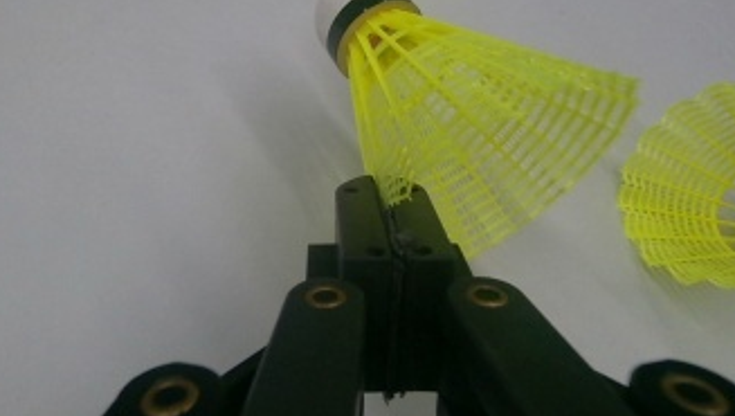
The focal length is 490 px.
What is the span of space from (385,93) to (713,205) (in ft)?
0.469

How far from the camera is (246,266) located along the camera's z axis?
0.130 meters

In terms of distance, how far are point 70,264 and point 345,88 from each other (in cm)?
10.2

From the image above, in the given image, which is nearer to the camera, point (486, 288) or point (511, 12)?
point (486, 288)

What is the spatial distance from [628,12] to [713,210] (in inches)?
4.77

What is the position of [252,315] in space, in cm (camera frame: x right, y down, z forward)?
(-3.0, 2.8, 12.5)

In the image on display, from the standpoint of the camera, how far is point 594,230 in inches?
6.73

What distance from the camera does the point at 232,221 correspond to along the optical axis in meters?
0.135

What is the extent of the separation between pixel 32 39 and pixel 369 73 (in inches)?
4.48

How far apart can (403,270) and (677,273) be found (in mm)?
119

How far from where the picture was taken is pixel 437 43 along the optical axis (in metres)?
0.102

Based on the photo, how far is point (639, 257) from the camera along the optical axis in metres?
0.171

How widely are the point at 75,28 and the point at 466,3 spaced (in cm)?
15.7

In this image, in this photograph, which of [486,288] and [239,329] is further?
[239,329]

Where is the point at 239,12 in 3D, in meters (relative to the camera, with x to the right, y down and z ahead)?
(-0.048, -0.073, 0.175)

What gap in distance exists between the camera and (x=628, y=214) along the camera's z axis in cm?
17.6

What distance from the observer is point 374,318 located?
0.256 ft

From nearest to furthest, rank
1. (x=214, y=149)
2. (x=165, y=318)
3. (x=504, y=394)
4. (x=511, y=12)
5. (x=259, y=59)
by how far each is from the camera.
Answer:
(x=504, y=394) → (x=165, y=318) → (x=214, y=149) → (x=259, y=59) → (x=511, y=12)

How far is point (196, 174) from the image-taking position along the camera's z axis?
0.139m

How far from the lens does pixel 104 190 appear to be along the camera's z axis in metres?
0.129

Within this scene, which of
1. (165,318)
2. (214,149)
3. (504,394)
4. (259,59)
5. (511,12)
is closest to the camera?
(504,394)

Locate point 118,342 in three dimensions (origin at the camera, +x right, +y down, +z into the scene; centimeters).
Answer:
(-5.9, 3.2, 11.3)

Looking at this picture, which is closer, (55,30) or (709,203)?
(55,30)
